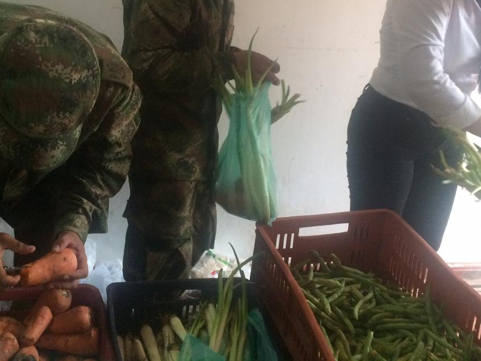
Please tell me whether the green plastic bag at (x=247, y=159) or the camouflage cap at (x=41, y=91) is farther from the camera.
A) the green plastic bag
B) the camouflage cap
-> A
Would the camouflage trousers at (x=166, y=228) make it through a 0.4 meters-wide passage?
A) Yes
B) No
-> A
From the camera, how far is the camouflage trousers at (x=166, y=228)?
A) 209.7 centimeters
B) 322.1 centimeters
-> A
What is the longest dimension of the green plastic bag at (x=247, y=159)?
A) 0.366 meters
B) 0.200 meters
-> A
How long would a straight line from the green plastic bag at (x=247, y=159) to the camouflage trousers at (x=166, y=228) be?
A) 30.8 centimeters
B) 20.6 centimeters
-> A
